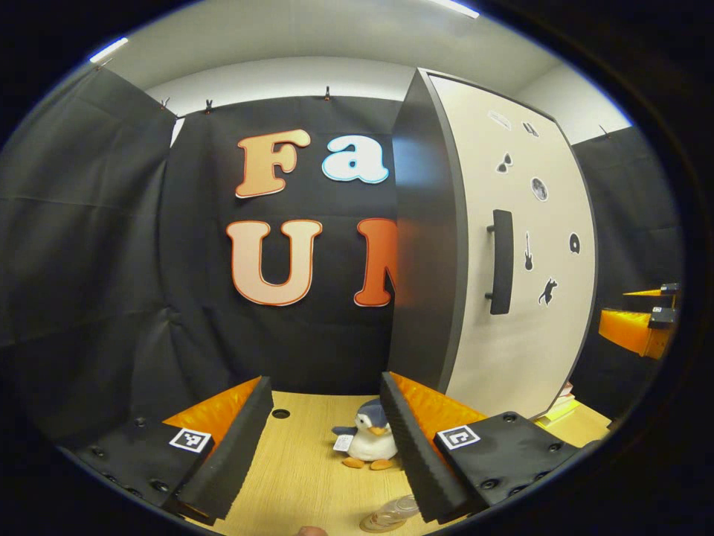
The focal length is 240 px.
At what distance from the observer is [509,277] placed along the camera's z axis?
25.5 centimetres

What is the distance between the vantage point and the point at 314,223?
28.09 inches

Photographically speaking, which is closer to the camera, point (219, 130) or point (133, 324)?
point (133, 324)

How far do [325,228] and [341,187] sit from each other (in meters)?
0.17

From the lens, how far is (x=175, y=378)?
0.59m

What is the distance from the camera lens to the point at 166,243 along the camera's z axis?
646 millimetres

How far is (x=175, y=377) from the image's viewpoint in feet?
1.93

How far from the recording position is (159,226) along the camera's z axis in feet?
2.11

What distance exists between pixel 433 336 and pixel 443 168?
0.29 metres

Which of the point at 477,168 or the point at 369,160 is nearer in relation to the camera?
the point at 477,168

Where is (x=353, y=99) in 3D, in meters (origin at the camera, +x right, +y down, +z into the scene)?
(0.021, -0.796, 0.758)

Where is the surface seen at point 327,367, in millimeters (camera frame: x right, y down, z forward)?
(-89, 379, 730)

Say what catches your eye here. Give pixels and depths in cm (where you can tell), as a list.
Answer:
- toy penguin [370, 444]: 37.8 cm
- bottle [390, 512]

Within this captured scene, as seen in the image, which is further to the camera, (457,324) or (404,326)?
(404,326)

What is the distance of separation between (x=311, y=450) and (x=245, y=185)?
94.4 cm

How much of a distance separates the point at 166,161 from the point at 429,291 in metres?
1.08

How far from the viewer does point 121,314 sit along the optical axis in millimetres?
445

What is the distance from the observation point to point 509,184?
28.6 centimetres
